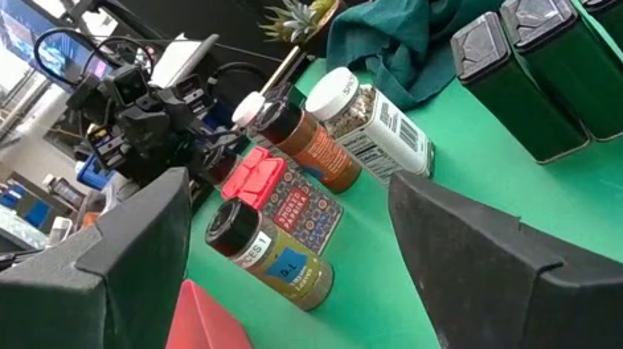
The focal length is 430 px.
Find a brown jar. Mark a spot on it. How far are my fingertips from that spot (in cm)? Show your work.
Where the fingertips would meet: pixel (293, 187), depth ≈ 10.9 cm
Brown jar: pixel (289, 126), depth ≈ 40.1 cm
Forward = object depth - fingertip depth = 40.1 - 10.9 = 29.2 cm
Right of the fingertips ≈ 2.4 cm
Down from the fingertips ≈ -0.7 cm
Total distance = sqrt(forward^2 + right^2 + down^2) = sqrt(29.2^2 + 2.4^2 + (-0.7)^2) = 29.3 cm
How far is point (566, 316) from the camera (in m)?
0.055
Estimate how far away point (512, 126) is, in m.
0.256
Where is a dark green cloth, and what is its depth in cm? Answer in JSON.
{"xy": [392, 32], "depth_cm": 44.3}
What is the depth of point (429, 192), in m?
0.090
